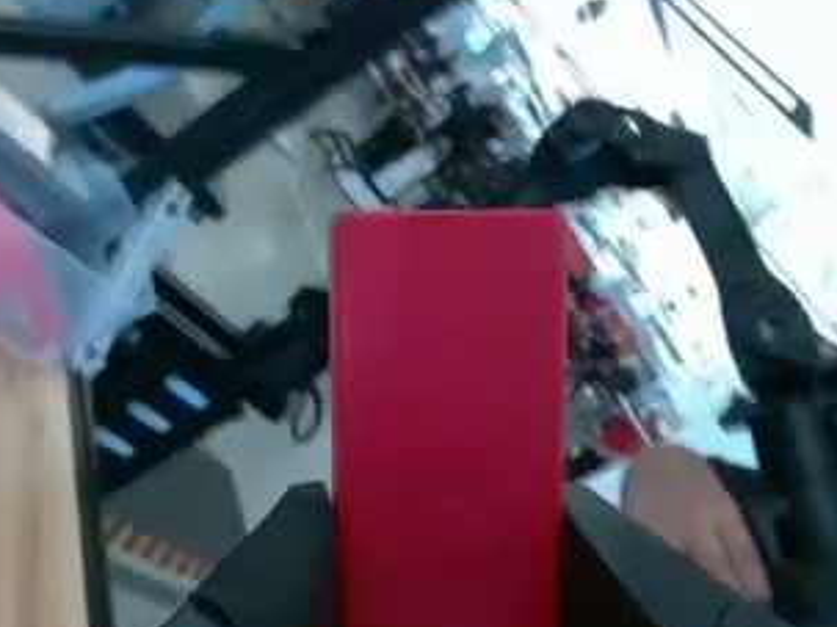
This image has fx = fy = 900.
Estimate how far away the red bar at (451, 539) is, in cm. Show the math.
True span ≈ 2.2 cm
Opposite edges: (341, 539), (556, 539)
Apparent span = 556 - 341 = 215 px
Distance from the camera = focal length · true span / apparent span = 900 · 2.2 / 215 = 9.2 cm
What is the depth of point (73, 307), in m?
0.541
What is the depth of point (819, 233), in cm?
382.5
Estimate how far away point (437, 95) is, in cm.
447.3
